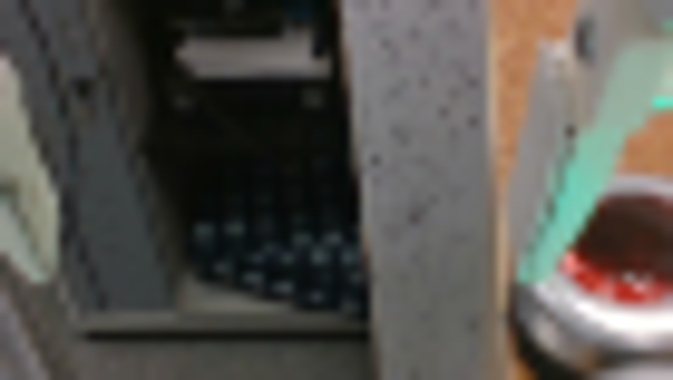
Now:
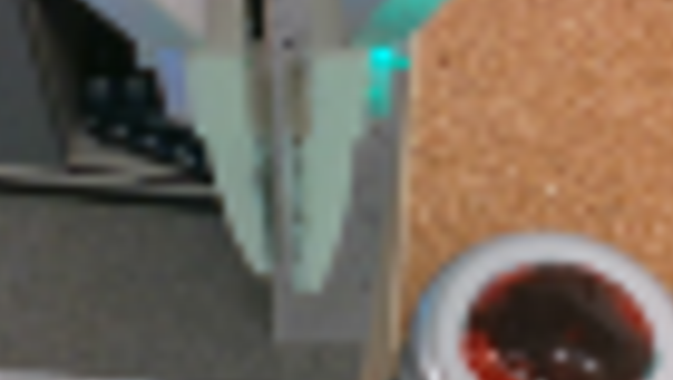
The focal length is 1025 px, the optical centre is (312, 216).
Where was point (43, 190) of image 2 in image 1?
[157, 334]
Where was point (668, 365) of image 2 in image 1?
out of view
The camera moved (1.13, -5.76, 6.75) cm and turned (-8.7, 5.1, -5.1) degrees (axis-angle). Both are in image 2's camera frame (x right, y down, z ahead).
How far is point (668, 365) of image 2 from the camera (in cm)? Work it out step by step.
In image 1: out of view, so can't triangulate
Depth ≈ 23.5 cm
